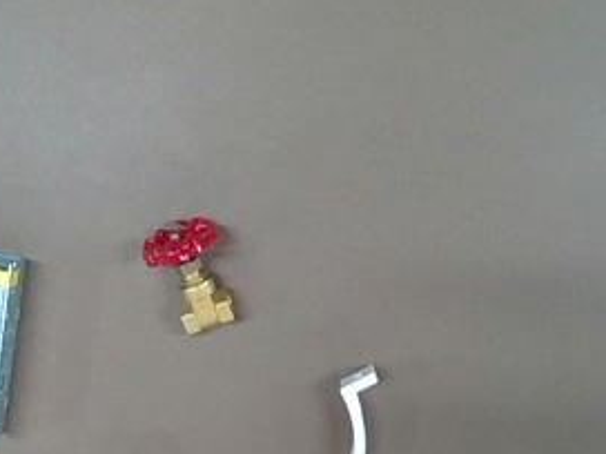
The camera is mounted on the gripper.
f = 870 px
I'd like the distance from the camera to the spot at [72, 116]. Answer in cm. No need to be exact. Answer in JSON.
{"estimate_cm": 59}
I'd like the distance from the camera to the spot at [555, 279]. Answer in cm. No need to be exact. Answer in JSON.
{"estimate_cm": 60}
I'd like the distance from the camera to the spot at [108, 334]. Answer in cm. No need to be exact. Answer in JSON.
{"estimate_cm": 60}
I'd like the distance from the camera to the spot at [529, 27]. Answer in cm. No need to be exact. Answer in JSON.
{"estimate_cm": 59}
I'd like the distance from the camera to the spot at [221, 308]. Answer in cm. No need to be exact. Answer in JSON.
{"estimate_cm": 57}
